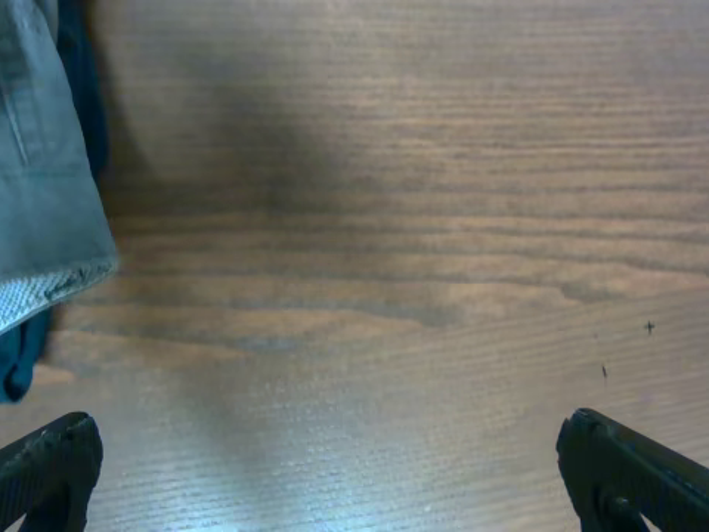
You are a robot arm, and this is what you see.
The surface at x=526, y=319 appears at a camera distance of 25 cm.
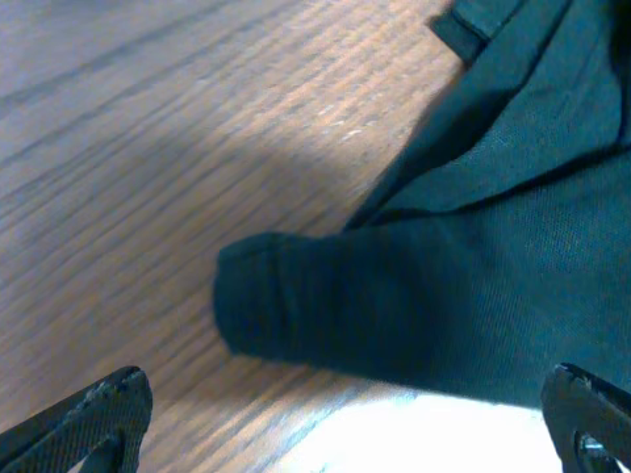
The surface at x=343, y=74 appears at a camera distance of 15 cm.
